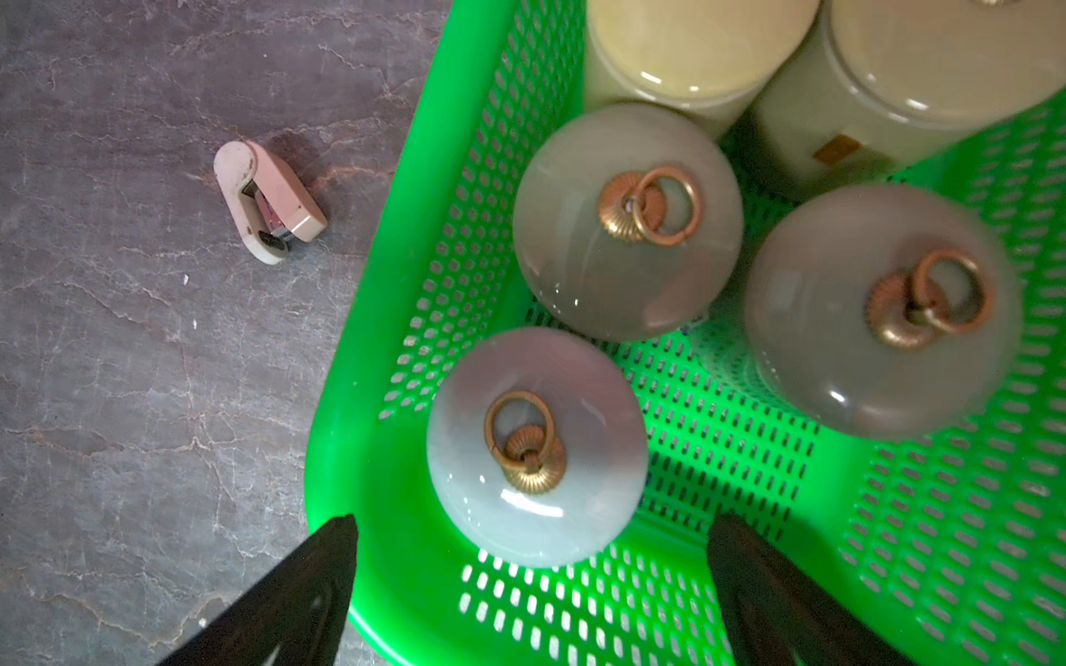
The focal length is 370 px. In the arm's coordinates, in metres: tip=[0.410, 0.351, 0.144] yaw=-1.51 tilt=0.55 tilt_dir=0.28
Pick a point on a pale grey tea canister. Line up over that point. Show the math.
Pale grey tea canister: pixel (536, 450)
Where the gripper would land: (540, 492)
Offset right in the picture ~ -0.001 m
Offset up in the picture ~ 0.014 m
Picture right, in the arm's axes = (cos(yaw), sin(yaw)) = (cos(-1.51), sin(-1.51)) = (0.061, -0.998)
Picture up, in the arm's axes = (-sin(yaw), cos(yaw)) = (0.998, 0.061)
Move = offset right * picture right + offset up * picture up = -0.001 * (0.061, -0.998) + 0.014 * (0.998, 0.061) = (0.014, 0.002) m
New position = tip + move = (0.410, 0.351) + (0.014, 0.002) = (0.424, 0.353) m
Length of the move = sqrt(0.014**2 + 0.002**2) = 0.014 m
Lined up before moving (within 0.02 m)? 0.014 < 0.02, so yes
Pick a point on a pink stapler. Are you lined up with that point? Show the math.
Pink stapler: pixel (267, 202)
Where the gripper would land: (540, 492)
Offset right in the picture ~ -0.176 m
Offset up in the picture ~ 0.130 m
Picture right, in the arm's axes = (cos(yaw), sin(yaw)) = (cos(-1.51), sin(-1.51)) = (0.061, -0.998)
Picture up, in the arm's axes = (-sin(yaw), cos(yaw)) = (0.998, 0.061)
Move = offset right * picture right + offset up * picture up = -0.176 * (0.061, -0.998) + 0.130 * (0.998, 0.061) = (0.119, 0.184) m
New position = tip + move = (0.410, 0.351) + (0.119, 0.184) = (0.529, 0.535) m
Length of the move = sqrt(0.119**2 + 0.184**2) = 0.219 m
Lined up (within 0.02 m)? 0.219 >= 0.02, so no
